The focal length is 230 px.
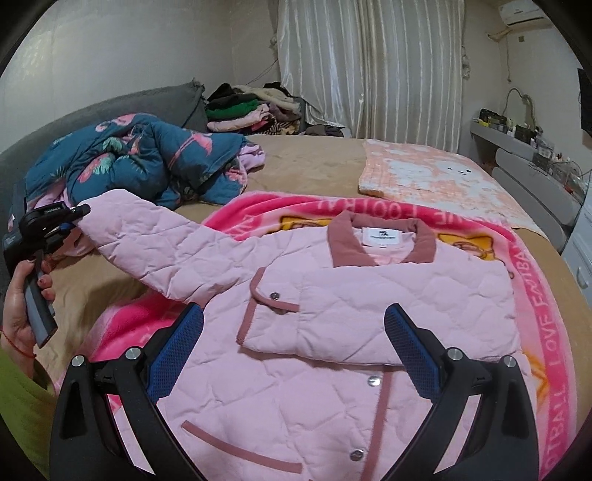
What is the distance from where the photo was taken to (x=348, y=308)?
0.903 feet

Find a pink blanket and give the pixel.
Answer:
[548,296]

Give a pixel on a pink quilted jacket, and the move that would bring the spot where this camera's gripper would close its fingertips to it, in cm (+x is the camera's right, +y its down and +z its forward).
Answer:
[333, 377], offset (4.5, 12.2, 10.3)

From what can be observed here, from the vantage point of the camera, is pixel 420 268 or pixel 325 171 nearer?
pixel 420 268

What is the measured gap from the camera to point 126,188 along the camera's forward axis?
559 mm

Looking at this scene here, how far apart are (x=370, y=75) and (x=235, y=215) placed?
224.2 centimetres

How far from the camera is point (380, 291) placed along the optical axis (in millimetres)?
292

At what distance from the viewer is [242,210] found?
591mm

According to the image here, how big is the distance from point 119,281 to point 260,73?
263.1 cm

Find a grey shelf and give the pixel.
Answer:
[525,148]

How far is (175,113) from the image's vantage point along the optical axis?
135.4cm

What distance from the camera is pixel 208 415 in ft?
0.620

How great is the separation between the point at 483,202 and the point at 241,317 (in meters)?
0.859

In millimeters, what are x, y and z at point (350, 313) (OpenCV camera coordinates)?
(70, 87, 269)

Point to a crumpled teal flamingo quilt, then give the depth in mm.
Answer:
(141, 159), 577 mm

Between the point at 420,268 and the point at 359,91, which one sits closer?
the point at 420,268

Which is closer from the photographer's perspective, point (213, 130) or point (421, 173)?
point (421, 173)

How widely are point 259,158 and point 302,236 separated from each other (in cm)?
62.1

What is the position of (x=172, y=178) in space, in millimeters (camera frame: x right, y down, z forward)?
(-426, -224, 685)

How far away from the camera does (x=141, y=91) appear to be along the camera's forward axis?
3.695ft

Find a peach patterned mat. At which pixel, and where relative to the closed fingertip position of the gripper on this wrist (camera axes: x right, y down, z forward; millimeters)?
[444, 178], offset (636, -314, 657)

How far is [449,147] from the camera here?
1.933 metres
